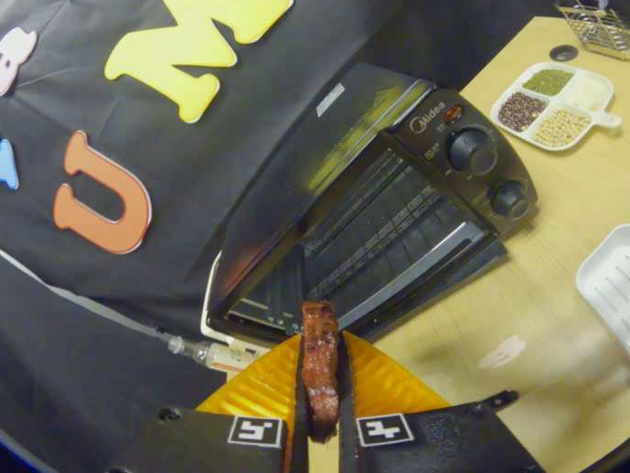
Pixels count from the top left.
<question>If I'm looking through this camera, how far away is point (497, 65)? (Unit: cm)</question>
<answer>37.4 centimeters</answer>
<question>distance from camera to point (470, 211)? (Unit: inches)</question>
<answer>9.2 inches</answer>
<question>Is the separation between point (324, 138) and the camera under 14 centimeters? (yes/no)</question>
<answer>No</answer>
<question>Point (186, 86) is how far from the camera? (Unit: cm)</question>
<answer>46.8 centimeters</answer>
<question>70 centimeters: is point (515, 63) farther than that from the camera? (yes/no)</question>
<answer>No</answer>
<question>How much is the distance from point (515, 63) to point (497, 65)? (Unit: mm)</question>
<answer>44 millimeters</answer>
